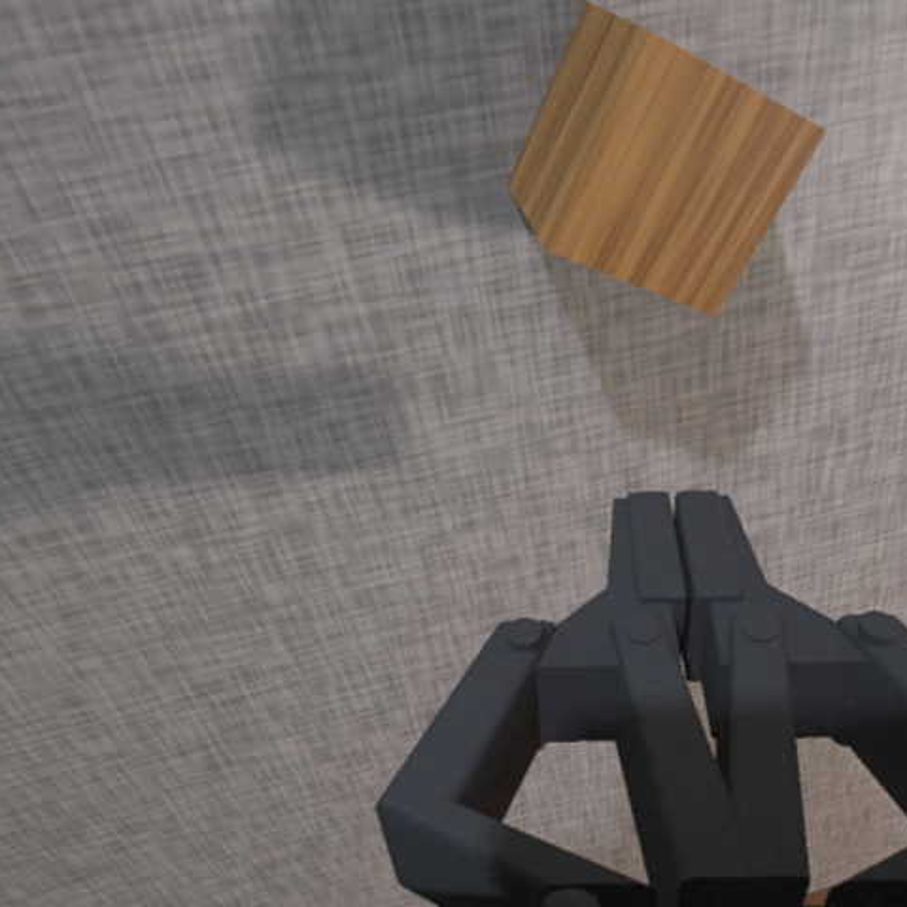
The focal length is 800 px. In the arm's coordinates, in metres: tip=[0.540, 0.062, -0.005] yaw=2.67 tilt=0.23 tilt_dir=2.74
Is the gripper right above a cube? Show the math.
Cube: pixel (656, 163)
Where the gripper would land: (608, 420)
Error right in the image ≈ -0.003 m
Error up in the image ≈ 0.058 m
Image right, in the arm's axes = (cos(yaw), sin(yaw)) = (cos(2.67), sin(2.67)) = (-0.891, 0.454)
Image up, in the arm's axes = (-sin(yaw), cos(yaw)) = (-0.454, -0.891)
Move = error right * image right + error up * image up = -0.003 * (-0.891, 0.454) + 0.058 * (-0.454, -0.891) = (-0.024, -0.053) m
Goal = tip + move = (0.540, 0.062) + (-0.024, -0.053) = (0.516, 0.009) m
Distance to move = sqrt((-0.024)^2 + (-0.053)^2) = 0.058 m
Lined up (within 0.02 m)? 0.058 >= 0.02, so no
